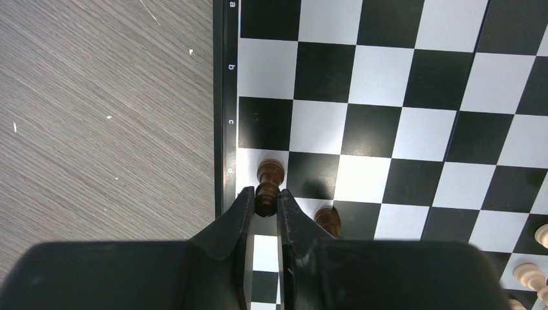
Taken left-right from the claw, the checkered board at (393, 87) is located 2.8 inches right.
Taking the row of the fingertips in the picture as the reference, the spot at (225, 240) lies below it.
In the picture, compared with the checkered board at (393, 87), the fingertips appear lower.
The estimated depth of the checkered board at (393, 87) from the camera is 6.2 inches.
